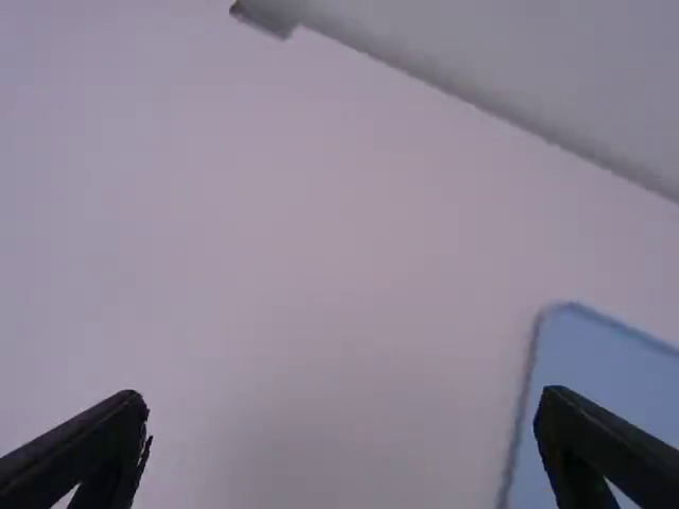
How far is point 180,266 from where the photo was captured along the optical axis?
0.312 metres

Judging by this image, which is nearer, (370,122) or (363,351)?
(363,351)

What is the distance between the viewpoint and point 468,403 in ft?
1.047

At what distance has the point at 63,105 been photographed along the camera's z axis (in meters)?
0.336

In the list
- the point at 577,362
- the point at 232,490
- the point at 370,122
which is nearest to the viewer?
the point at 232,490

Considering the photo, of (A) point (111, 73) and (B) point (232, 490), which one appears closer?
(B) point (232, 490)

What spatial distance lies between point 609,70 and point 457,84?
0.139 m

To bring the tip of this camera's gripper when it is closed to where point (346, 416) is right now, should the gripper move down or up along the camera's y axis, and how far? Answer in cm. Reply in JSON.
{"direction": "down", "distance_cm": 7.8}

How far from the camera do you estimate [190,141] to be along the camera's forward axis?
348mm

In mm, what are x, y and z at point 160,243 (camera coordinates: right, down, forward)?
(-137, -12, 314)

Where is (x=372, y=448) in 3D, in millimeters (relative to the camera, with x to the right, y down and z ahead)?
(23, 134, 295)

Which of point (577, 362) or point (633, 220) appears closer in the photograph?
point (577, 362)

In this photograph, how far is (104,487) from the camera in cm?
8.2

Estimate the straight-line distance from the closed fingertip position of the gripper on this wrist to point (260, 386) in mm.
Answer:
215

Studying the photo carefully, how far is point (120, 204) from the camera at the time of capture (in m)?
0.318

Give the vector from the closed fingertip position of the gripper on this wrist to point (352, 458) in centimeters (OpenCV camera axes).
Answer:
(0.8, 10.5, 19.5)

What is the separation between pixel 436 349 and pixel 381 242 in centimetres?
9.8

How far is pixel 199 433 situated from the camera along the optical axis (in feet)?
0.908

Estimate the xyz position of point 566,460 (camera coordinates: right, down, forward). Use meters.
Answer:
(0.045, 0.041, 0.083)

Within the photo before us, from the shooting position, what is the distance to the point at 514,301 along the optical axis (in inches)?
14.06

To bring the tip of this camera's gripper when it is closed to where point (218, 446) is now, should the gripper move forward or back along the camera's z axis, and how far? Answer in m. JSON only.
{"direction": "forward", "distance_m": 0.181}

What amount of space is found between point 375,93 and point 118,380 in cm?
33.1

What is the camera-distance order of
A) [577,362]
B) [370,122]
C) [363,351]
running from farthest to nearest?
[370,122], [577,362], [363,351]

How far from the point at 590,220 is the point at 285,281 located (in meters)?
0.304

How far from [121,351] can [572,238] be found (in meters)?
0.395

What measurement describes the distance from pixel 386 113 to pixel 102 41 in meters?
0.263

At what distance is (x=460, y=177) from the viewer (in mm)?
392
